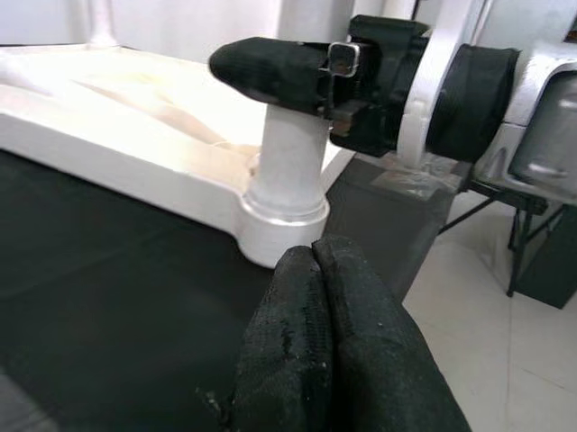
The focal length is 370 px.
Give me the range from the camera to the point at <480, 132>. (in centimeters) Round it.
14

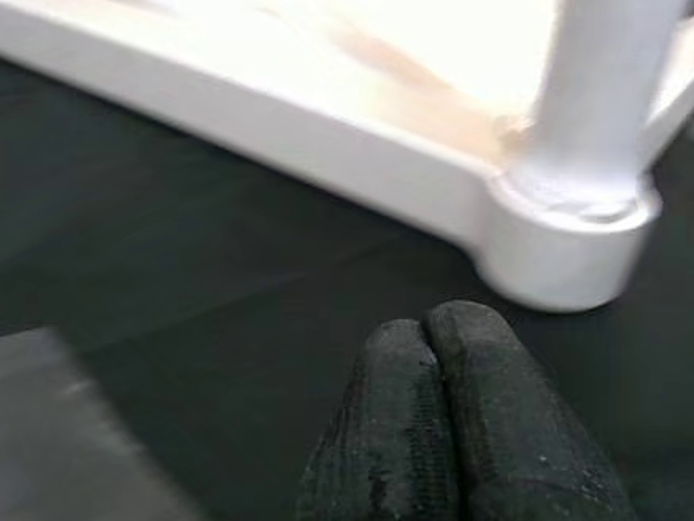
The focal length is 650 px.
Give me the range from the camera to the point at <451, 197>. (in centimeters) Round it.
26

